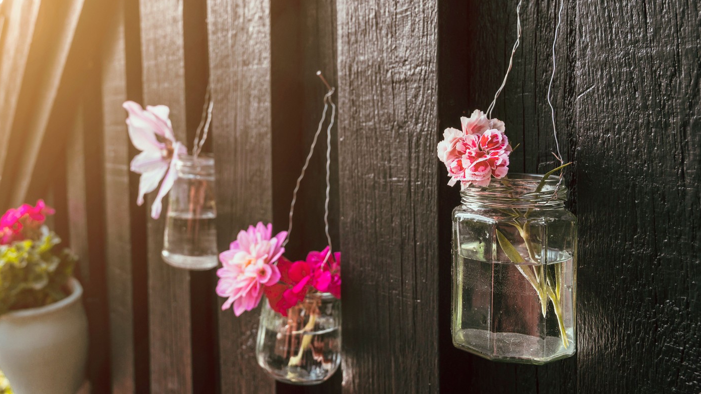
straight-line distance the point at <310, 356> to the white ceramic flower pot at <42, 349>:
58.4 centimeters.
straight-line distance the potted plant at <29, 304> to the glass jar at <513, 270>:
82.2 centimeters.
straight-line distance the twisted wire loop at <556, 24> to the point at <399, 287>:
23.2 centimeters.
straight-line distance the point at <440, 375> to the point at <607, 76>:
25.0 centimeters.
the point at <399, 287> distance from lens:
54.8 centimeters.
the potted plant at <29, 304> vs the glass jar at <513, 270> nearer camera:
The glass jar.
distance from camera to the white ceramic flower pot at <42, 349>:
102.6 centimeters.
